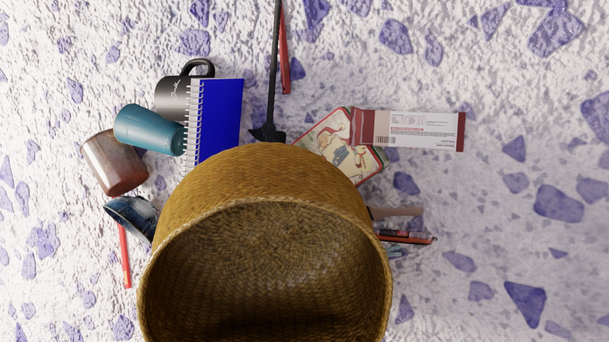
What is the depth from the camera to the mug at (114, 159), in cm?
93.6
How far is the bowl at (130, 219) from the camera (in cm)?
92.6
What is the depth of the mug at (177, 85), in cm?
82.8
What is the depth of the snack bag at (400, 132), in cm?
67.1
